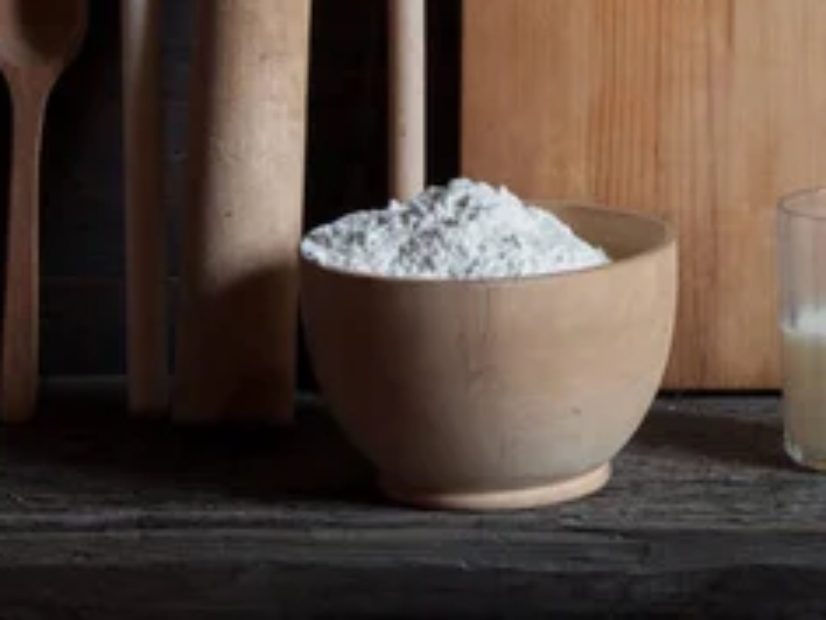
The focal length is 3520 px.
[request] I wonder if the wooden bowl at 498,369 is further away from the camera than the spot at pixel 351,124. Format: JSON
[reply] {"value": false}
[request] Estimate the distance between the camera and the spot at pixel 670,110. (in metres) Format: JSON
[reply] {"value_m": 1.44}
[request] depth from camera for the spot at pixel 274,271
(in metres) Format: JSON
[reply] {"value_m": 1.37}
[request] What's the depth to the spot at pixel 253,40 in metres? Format: JSON
[reply] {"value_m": 1.37}
